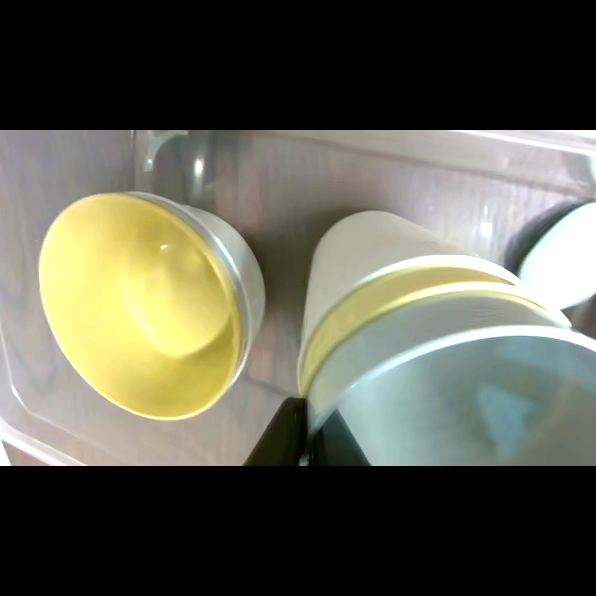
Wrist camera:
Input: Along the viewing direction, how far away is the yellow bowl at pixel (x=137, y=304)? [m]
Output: 0.226
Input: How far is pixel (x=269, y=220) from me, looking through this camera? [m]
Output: 0.202
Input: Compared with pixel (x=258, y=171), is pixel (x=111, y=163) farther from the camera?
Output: Yes
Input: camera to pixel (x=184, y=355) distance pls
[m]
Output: 0.229
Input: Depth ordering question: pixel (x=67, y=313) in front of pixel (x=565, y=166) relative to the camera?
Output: No
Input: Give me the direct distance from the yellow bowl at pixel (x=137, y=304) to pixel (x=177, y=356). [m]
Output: 0.043
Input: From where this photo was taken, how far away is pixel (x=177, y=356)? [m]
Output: 0.229
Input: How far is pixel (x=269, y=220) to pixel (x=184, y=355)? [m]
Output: 0.105
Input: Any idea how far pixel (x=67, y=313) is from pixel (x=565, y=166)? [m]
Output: 0.263
